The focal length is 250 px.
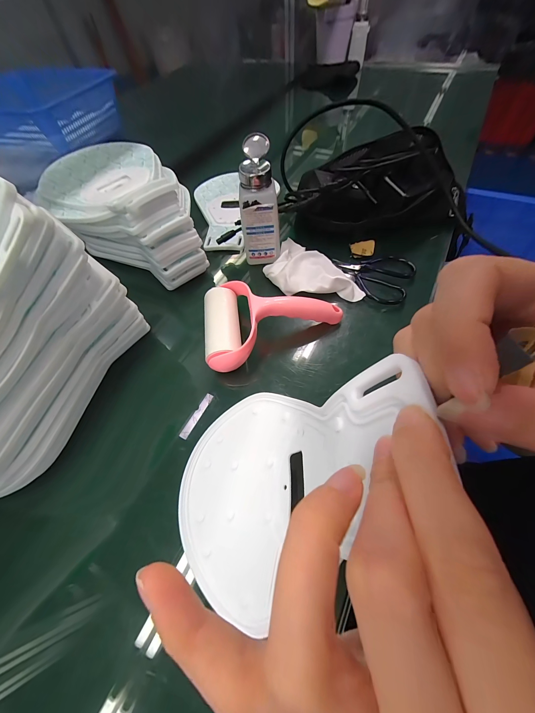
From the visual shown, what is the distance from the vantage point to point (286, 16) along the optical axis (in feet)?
2.775

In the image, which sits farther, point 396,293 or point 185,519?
point 396,293

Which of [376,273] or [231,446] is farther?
[376,273]

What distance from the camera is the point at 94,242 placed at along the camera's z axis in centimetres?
39.7

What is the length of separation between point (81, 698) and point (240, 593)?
3.259 ft

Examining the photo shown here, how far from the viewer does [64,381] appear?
0.264 metres

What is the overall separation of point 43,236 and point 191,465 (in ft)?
0.762

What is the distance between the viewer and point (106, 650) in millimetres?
777

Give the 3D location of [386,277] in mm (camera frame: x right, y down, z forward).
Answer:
(176, -117, 371)

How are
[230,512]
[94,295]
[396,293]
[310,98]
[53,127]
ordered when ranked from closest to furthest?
[230,512], [94,295], [396,293], [53,127], [310,98]

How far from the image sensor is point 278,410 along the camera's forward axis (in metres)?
0.243

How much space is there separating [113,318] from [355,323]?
0.296 metres

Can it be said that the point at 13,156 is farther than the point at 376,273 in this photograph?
Yes

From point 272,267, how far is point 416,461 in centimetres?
35.0

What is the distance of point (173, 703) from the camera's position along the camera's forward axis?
74.9cm

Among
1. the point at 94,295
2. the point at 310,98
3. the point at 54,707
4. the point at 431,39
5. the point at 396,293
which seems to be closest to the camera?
the point at 94,295

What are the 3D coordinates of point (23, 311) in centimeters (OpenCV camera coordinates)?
(-19.6, -3.6, 20.1)

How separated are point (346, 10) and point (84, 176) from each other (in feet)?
3.004

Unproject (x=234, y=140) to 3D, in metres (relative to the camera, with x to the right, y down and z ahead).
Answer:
(-0.159, -1.027, 1.189)

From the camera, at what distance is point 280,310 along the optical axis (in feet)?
0.983

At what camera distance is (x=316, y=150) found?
1.142 m

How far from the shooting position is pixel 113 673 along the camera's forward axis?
29.09 inches

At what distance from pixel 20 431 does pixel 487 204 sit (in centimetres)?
91.7
